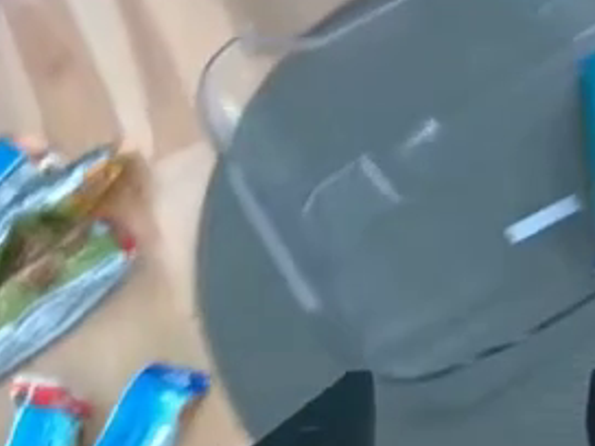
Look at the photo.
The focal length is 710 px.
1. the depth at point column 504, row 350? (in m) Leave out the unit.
0.325
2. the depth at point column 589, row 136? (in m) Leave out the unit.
0.365
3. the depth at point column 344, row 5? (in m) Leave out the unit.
0.451
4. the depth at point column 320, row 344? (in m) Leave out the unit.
0.353
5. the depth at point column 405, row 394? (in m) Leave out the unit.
0.329
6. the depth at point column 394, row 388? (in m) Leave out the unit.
0.332
